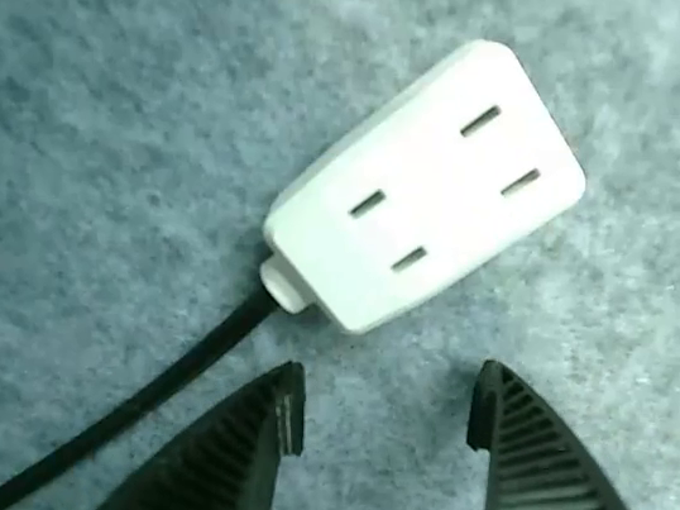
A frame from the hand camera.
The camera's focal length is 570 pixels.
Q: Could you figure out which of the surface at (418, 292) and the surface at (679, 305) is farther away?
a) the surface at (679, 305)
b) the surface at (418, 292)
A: a) the surface at (679, 305)
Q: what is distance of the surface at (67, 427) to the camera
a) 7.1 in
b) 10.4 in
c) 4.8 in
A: c) 4.8 in
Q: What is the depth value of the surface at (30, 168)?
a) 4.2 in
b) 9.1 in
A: a) 4.2 in
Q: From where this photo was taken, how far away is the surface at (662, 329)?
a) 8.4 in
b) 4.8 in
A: b) 4.8 in
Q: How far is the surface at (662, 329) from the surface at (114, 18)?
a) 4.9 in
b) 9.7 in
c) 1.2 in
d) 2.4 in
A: a) 4.9 in
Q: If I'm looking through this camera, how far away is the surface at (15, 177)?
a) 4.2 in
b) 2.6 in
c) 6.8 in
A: a) 4.2 in
